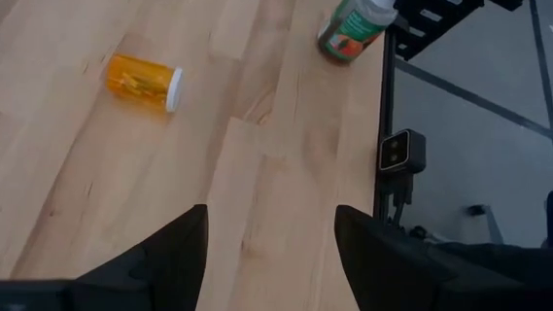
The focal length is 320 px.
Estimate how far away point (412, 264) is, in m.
0.066
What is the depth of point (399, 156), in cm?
36.2
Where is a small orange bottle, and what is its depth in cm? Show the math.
Pixel: (142, 81)
Edge pixels: (107, 74), (179, 91)
Size in pixels = √((179 - 107)² + (91 - 74)²) = 74 px
Real size ≈ 7.2 cm
Depth = focal length × real size / size in pixels = 320 × 7.2 / 74 = 31.1 cm
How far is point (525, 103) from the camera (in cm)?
193.1
